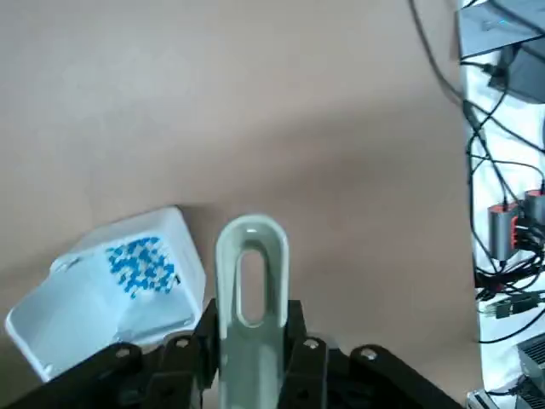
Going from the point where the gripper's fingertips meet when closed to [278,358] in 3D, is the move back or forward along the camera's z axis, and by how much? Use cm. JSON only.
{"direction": "back", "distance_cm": 2.3}

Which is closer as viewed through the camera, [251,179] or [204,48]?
[204,48]

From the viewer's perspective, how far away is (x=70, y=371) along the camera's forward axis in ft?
0.311

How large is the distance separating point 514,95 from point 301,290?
0.455 metres

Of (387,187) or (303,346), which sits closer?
(303,346)

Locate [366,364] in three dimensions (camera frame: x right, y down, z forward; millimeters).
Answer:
(27, 45, 96)

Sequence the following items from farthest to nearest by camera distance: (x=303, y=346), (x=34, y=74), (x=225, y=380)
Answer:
(x=34, y=74) > (x=225, y=380) > (x=303, y=346)

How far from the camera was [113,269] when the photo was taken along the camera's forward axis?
0.516 meters

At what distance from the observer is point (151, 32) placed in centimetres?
43.0

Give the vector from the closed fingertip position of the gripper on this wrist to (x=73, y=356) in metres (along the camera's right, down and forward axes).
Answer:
(-0.211, 0.111, 0.202)

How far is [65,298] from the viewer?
37.5cm

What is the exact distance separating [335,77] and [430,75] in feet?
0.476

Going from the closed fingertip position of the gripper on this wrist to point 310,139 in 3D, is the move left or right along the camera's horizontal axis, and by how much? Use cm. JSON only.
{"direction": "right", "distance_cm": 6.3}

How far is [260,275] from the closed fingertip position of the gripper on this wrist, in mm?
410

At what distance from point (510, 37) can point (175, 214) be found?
1.733ft

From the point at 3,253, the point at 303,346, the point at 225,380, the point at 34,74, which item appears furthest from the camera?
the point at 3,253

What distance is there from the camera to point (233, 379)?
0.133 metres

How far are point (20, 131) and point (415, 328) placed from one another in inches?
28.80

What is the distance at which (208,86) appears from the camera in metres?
0.458

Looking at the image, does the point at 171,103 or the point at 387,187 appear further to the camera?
the point at 387,187

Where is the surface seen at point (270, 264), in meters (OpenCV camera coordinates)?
(-0.002, 0.023, 0.137)

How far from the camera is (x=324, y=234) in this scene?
1.806 feet

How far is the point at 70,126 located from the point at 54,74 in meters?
0.067

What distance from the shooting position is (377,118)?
0.498m

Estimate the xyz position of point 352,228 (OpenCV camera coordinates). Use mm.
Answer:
(132, 33, 553)

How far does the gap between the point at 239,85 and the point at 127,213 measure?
254 mm

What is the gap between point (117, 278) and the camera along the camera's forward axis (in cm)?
52.2
